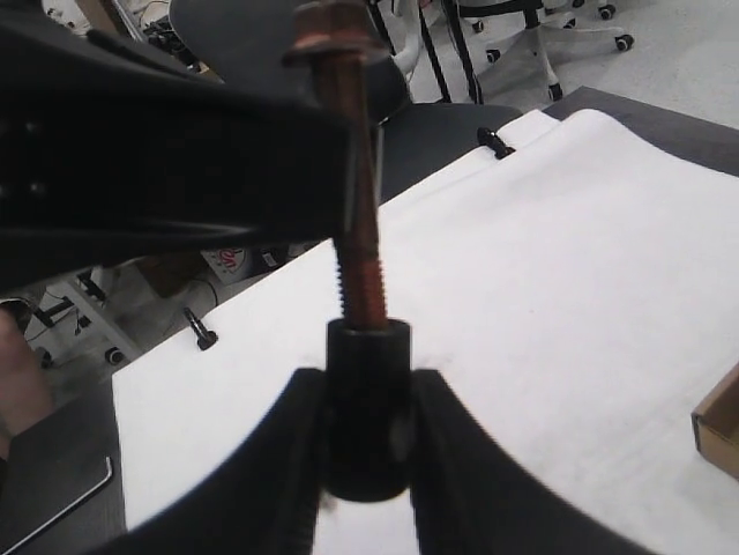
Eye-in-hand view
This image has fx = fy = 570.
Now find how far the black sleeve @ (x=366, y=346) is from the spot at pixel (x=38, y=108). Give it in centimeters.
About 7.4 cm
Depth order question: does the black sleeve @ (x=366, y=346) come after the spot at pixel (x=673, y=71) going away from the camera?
No
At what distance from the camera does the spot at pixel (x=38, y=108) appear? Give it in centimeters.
About 10.3 cm
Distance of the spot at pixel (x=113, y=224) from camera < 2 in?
No
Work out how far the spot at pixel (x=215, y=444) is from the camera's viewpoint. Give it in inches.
About 19.8 in
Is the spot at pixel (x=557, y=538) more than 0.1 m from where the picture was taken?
No
